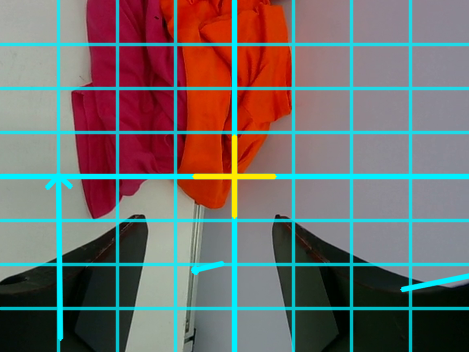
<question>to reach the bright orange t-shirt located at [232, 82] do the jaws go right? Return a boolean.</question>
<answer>True</answer>
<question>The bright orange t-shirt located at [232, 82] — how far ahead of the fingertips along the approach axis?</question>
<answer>0.273 m</answer>
